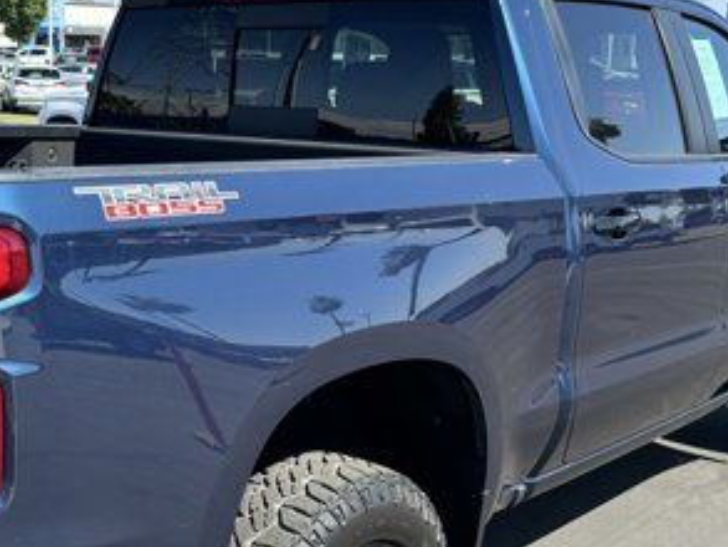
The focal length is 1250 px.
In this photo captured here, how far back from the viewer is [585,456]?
3.90 m

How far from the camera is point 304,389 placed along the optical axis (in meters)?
2.57

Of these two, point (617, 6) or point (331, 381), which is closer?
point (331, 381)

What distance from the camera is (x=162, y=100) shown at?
4.39 m

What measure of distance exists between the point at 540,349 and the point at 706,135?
1.38m

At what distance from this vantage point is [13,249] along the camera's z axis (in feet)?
6.62

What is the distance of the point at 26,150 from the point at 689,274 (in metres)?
2.36

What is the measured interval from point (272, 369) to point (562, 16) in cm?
177

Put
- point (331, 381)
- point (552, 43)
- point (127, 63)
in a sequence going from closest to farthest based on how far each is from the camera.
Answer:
point (331, 381)
point (552, 43)
point (127, 63)

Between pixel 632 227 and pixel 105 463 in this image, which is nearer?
pixel 105 463

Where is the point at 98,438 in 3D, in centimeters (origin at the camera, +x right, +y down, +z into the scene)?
(-47, 29, 216)

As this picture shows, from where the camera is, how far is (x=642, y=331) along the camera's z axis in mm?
3976

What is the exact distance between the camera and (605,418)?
12.7 feet

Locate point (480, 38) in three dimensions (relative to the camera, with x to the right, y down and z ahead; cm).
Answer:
(32, -66, 358)

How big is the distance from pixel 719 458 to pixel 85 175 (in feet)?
14.6

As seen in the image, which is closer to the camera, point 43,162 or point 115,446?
point 115,446

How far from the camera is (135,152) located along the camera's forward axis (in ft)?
14.4

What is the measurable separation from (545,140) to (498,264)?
49 centimetres

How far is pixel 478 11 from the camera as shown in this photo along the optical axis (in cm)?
358

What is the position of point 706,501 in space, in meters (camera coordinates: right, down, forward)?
(1.39, 0.93, 5.32)

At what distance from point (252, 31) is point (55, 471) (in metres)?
2.30

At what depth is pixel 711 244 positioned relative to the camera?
4.33 m

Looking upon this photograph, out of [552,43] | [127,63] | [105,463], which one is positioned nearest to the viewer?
[105,463]
